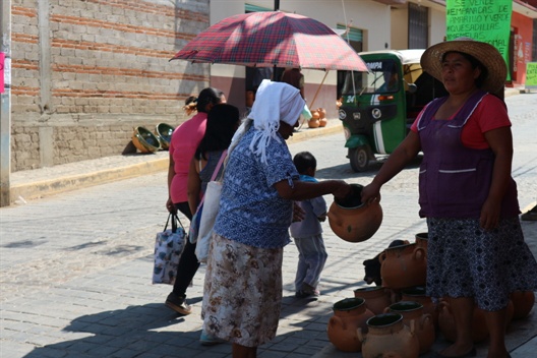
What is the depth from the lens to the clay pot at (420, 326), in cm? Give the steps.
Edges: (392, 304), (429, 349)
Physical span parallel to the image plane ≈ 34.2 cm
Span in pixels = √((429 − 392)² + (349 − 304)²) = 58 px
Focal length ≈ 800 px
Depth = focal length × physical span ÷ span in pixels = 800 × 34.2 ÷ 58 = 471.7 cm
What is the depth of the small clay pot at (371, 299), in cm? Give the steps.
Edges: (354, 295), (391, 295)
Physical span parallel to the image plane ≈ 23.7 cm
Span in pixels = 391 − 354 = 37 px
Depth = focal length × physical span ÷ span in pixels = 800 × 23.7 ÷ 37 = 512.4 cm
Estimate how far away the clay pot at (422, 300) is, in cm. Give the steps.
Edges: (401, 292), (437, 320)
Physical span parallel to the image plane ≈ 28.7 cm
Span in pixels = √((437 − 401)² + (320 − 292)²) = 46 px
Depth = focal length × physical span ÷ span in pixels = 800 × 28.7 ÷ 46 = 499.1 cm
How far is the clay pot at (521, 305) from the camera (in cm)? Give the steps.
Edges: (521, 291), (521, 319)
Physical span parallel to the image plane ≈ 18.1 cm
Span in pixels = 319 − 291 = 28 px
Depth = focal length × physical span ÷ span in pixels = 800 × 18.1 ÷ 28 = 517.1 cm
